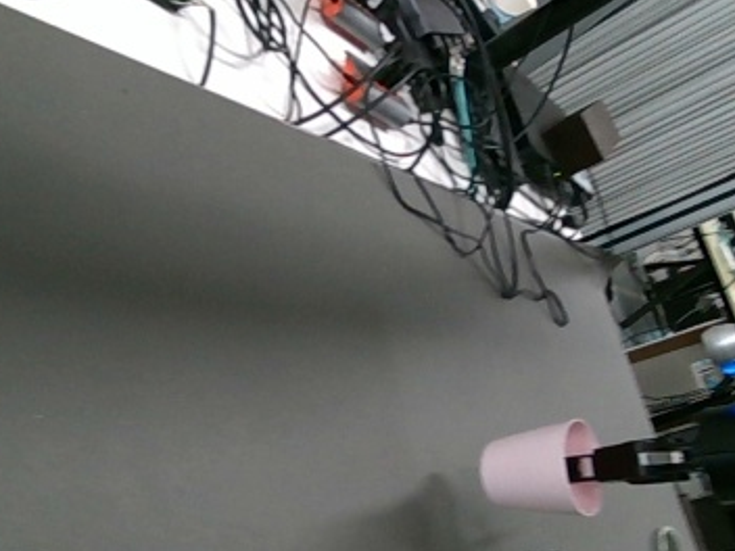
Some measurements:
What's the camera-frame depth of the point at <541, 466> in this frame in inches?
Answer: 25.3 inches.
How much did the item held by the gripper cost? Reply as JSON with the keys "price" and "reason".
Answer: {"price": null, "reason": "The photo can't show what the item cost."}
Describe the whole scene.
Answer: A black gripper holds a pink cup over a broad grey surface, in a view that looks tilted. Along the top is a white strip with tangled dark cables and some orange and grey items. Ridged grey shutters or blinds and more clutter are visible to the right.
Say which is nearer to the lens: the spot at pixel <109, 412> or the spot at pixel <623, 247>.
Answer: The spot at pixel <109, 412>.
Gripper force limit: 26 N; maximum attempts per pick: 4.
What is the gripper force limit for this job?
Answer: The gripper force limit is 26 N.
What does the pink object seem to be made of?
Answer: Probably plastic
